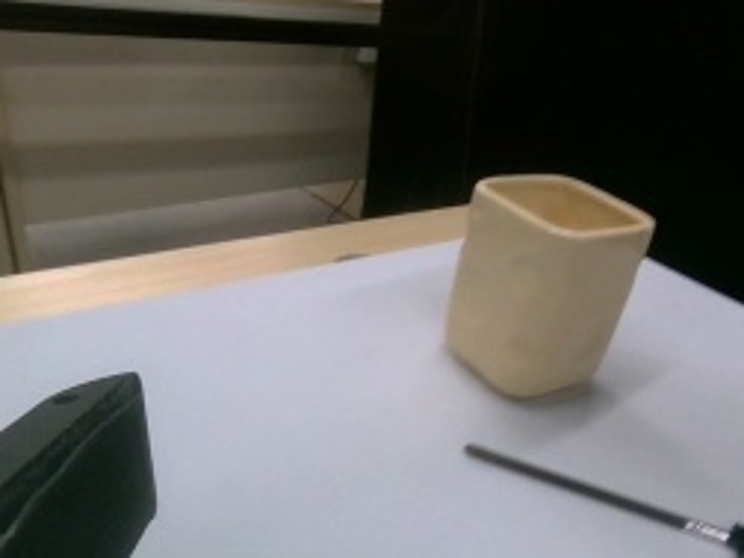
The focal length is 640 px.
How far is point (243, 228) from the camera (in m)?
1.963
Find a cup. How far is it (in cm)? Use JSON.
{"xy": [556, 243], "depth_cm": 32.2}
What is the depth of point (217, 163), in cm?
160.0
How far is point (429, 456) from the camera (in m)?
0.331
